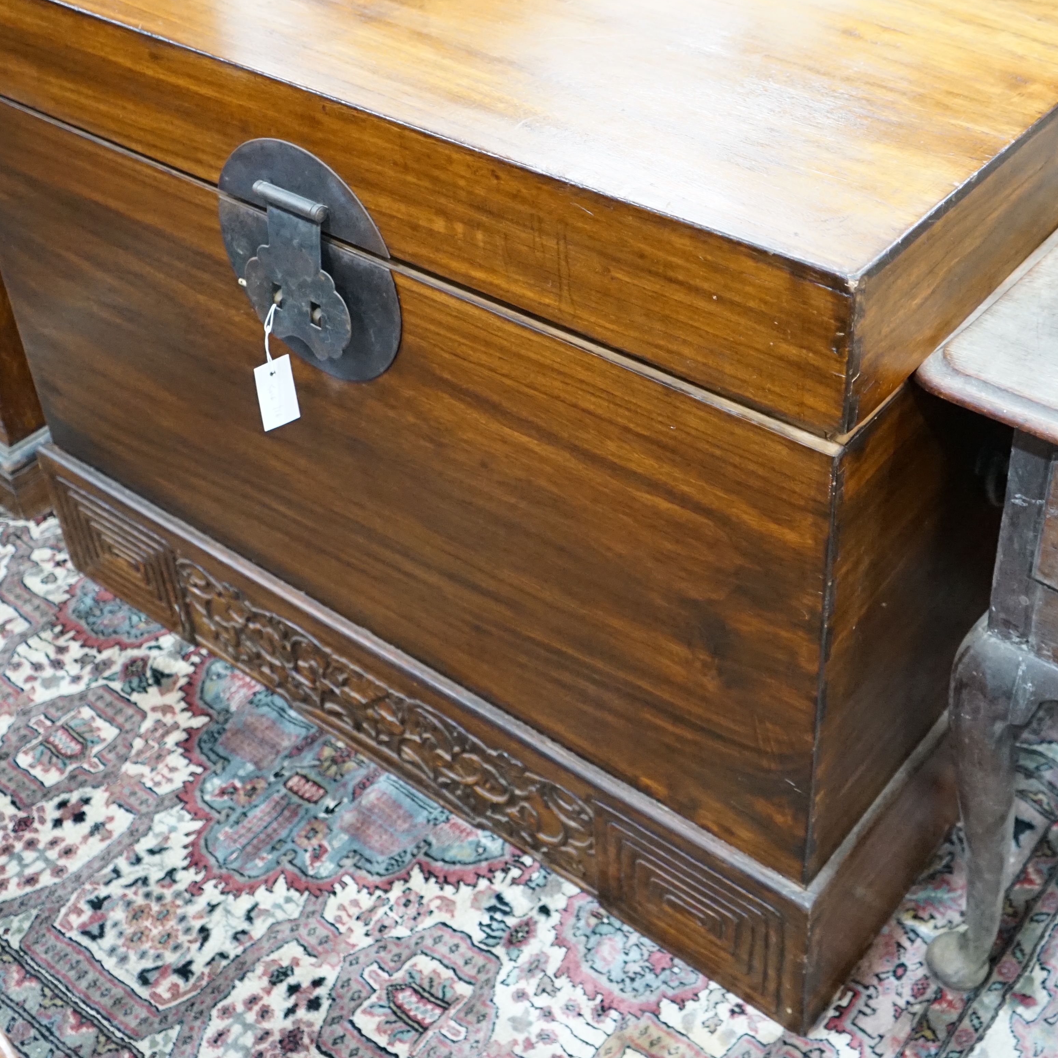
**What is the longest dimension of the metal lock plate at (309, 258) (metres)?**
0.22 m

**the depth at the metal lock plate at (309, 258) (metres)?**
1.80 m

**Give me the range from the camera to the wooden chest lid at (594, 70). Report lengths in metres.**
1.73 m

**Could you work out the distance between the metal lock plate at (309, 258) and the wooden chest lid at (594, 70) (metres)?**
0.28 m

